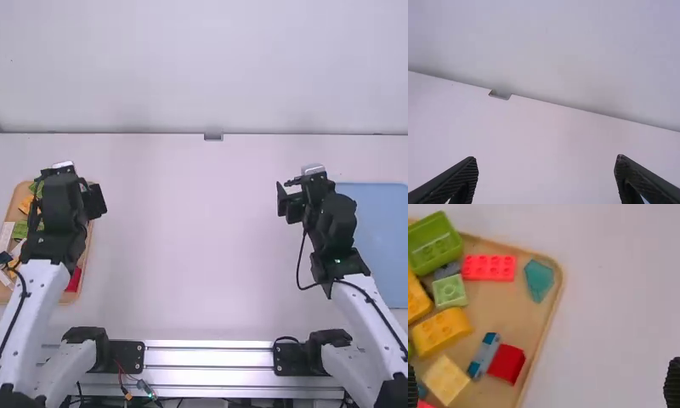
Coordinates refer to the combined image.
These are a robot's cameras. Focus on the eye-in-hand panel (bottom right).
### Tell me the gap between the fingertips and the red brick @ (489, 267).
roughly 287 millimetres

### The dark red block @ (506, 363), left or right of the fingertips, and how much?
left 32 millimetres

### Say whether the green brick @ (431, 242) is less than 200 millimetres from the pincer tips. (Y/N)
N

